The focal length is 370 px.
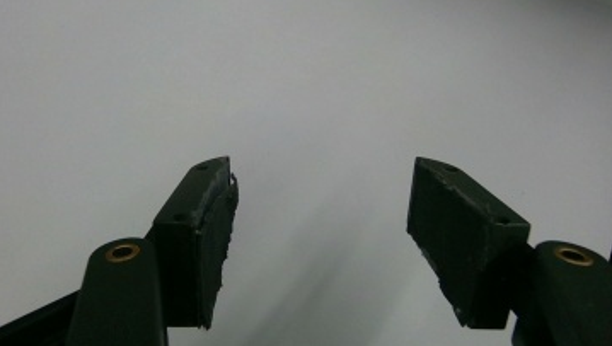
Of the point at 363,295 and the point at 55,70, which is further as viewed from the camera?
the point at 55,70

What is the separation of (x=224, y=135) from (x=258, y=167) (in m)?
0.029

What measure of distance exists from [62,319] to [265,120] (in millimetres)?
161

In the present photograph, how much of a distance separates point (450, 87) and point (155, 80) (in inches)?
7.33

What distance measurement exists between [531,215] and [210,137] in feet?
0.569

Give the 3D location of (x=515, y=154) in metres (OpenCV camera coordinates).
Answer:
(0.120, -0.011, 0.217)

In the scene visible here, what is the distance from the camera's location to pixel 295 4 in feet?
0.904

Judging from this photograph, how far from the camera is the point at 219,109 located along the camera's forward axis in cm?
21.3

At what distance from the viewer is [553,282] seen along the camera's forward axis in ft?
0.207

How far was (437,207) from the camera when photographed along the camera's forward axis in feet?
0.297

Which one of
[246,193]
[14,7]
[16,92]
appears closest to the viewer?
[246,193]

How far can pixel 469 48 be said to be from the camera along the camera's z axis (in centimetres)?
26.6

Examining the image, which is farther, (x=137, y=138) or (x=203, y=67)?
(x=203, y=67)

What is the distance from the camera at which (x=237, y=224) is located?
0.176 metres

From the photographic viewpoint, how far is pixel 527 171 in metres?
0.211

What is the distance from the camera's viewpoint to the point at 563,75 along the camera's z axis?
0.259 metres

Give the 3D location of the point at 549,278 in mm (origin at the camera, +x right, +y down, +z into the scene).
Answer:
(41, 18, 64)

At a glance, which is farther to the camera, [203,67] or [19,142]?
[203,67]

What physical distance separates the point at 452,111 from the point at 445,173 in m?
0.153

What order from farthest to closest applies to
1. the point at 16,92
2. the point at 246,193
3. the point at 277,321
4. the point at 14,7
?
the point at 14,7 > the point at 16,92 > the point at 246,193 > the point at 277,321

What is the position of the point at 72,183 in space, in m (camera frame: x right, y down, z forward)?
(-0.116, 0.005, 0.178)

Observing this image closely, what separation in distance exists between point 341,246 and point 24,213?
14.9cm

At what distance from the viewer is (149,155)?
0.627ft
